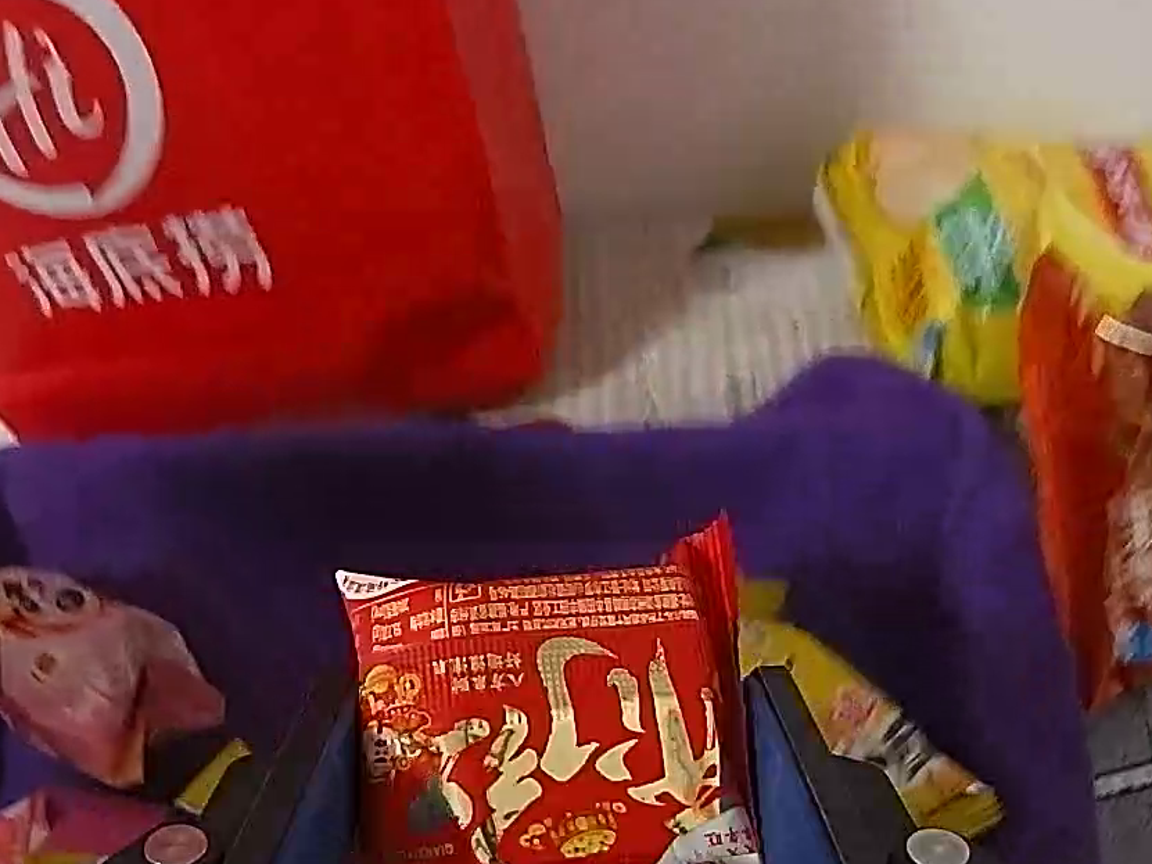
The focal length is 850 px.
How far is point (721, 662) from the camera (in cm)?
11.3
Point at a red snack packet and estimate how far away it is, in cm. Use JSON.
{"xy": [552, 726], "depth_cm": 10.3}
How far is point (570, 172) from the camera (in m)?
0.33
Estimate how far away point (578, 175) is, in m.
0.33
